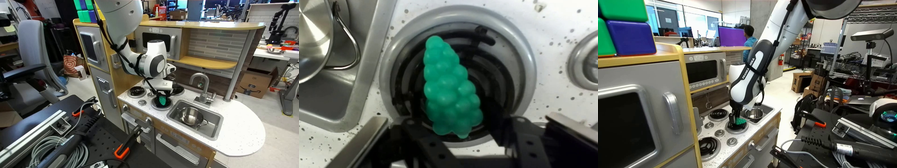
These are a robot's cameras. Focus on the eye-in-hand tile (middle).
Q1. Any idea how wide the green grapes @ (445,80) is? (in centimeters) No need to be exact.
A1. 4 centimeters.

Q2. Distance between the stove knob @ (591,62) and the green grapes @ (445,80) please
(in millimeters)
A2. 118 millimeters.

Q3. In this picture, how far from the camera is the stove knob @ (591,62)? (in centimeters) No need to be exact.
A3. 16 centimeters.

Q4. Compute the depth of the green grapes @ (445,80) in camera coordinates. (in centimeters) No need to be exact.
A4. 14 centimeters.

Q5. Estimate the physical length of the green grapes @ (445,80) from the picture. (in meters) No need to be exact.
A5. 0.07 meters.

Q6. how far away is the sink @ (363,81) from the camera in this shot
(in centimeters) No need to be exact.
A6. 20 centimeters.

